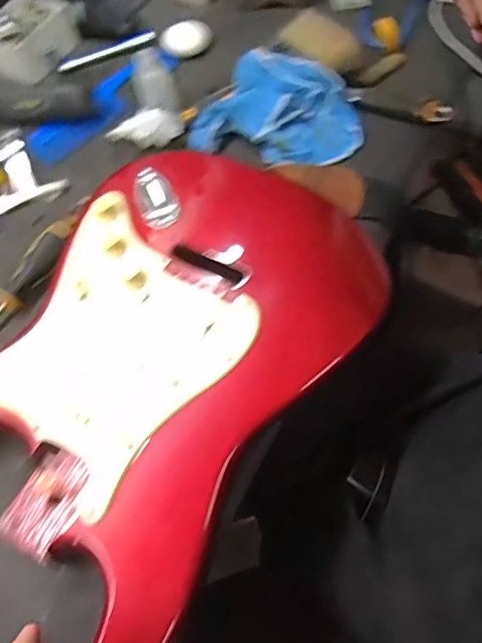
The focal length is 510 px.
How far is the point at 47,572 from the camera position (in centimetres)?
42.4

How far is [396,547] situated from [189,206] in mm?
364

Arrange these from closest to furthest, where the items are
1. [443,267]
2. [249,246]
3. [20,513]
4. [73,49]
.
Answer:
[20,513] → [249,246] → [73,49] → [443,267]

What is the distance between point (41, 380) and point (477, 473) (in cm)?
35.2

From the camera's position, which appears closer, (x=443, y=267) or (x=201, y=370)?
(x=201, y=370)

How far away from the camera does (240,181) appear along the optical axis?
0.52 meters

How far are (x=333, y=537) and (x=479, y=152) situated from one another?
898mm

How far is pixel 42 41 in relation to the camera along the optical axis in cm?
70.1

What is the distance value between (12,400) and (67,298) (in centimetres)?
9.9

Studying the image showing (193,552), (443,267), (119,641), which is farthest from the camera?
(443,267)

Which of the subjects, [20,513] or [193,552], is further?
[20,513]

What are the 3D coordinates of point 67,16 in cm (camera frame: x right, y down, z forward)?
(-22.2, -40.0, 72.3)

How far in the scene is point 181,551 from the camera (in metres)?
0.37

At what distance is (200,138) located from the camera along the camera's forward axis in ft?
1.98

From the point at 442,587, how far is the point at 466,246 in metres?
0.77

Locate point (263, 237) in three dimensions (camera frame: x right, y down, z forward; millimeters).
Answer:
(24, -79, 492)

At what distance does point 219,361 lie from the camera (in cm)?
43.2

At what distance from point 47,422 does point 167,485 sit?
11.2 centimetres

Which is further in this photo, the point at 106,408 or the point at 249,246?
the point at 249,246

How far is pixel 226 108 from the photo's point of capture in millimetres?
600

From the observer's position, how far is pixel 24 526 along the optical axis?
1.355 feet

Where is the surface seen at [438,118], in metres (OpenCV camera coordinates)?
(0.233, -0.237, 0.585)

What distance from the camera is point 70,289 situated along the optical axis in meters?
0.49
